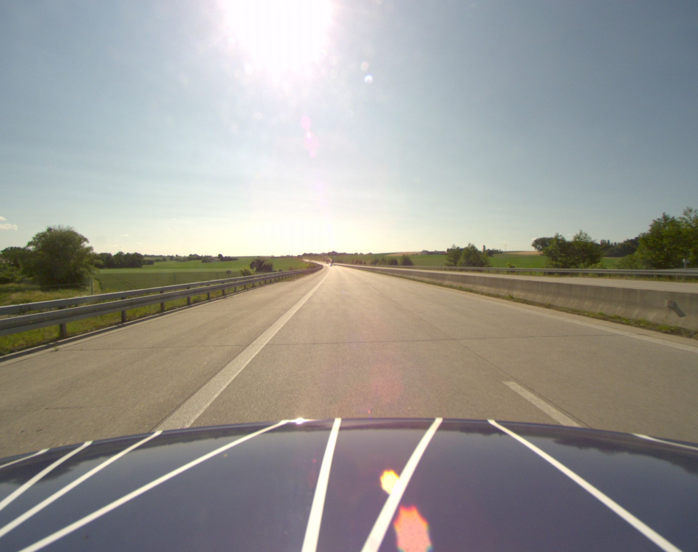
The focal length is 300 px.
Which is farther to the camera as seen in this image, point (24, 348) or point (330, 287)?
point (330, 287)

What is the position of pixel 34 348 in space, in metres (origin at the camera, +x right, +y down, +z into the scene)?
(-6.87, 1.58, 6.28)

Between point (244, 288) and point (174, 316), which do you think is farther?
point (244, 288)

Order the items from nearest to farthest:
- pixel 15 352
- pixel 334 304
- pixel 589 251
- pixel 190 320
pixel 15 352 < pixel 190 320 < pixel 334 304 < pixel 589 251

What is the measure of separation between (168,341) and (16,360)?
257cm

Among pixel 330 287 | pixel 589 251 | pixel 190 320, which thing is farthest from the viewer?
pixel 589 251

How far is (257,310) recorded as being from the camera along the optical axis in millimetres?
11363

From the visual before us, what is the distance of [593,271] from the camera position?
25.3 meters

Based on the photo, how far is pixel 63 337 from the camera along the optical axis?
688cm

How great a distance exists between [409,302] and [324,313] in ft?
13.1

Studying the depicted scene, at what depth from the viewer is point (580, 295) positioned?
8.73 metres

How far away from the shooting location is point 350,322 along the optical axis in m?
8.58

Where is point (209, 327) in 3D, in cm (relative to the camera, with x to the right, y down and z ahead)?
(-403, 147, 843)

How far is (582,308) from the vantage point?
855 cm

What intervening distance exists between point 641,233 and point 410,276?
60.6 feet

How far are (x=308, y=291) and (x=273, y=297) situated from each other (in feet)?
12.1

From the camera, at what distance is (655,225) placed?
2434 centimetres

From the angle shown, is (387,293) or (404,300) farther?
(387,293)

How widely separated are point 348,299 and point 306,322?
17.3 ft

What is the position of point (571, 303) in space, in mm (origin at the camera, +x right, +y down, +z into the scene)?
(6471, 802, 9016)

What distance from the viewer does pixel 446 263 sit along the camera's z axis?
211 feet

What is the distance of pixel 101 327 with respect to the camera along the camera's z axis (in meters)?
8.33

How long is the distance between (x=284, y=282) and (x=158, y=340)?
22.1 m
